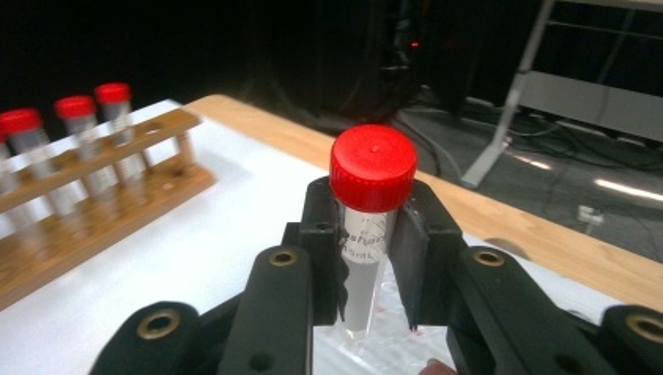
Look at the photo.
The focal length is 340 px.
Q: From the viewpoint of this shot, is the red-capped tube at (369, 227) under 0.4 feet away? Reply YES or NO.
A: YES
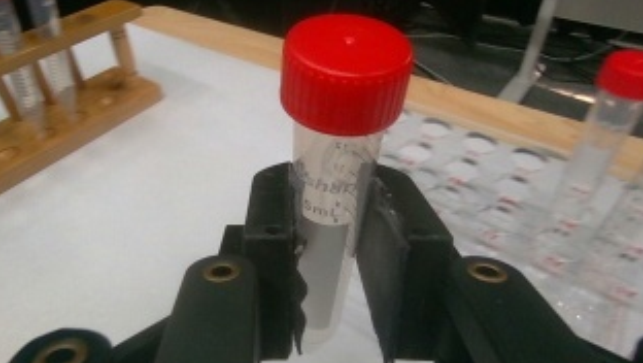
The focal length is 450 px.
Q: From the viewpoint of this shot, is the red cap at (347, 79) under 0.4 feet away? Reply YES or NO.
A: YES
